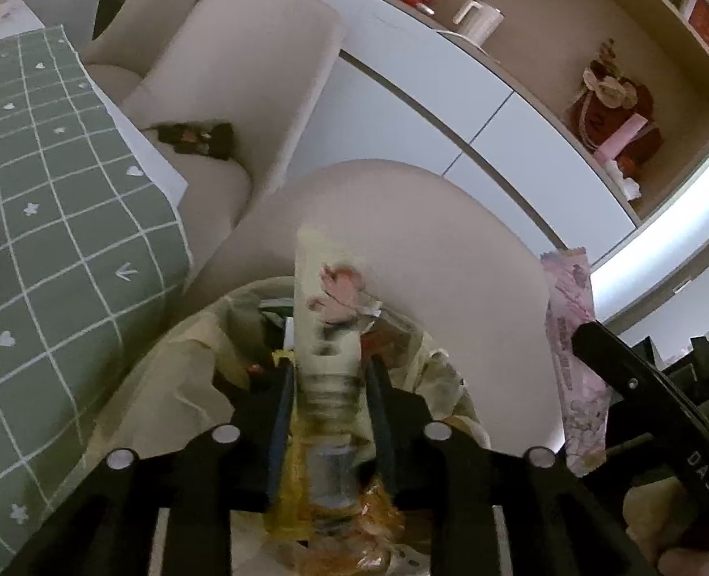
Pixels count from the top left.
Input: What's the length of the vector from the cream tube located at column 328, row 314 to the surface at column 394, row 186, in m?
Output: About 0.154 m
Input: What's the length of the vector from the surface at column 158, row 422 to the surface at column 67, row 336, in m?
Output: About 0.092 m
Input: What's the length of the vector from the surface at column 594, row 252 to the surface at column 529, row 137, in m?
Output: About 0.312 m
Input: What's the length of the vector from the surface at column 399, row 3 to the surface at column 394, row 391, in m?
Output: About 0.915 m
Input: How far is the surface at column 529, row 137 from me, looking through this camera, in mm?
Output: About 651 mm
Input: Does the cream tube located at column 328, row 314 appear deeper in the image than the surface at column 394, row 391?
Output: Yep
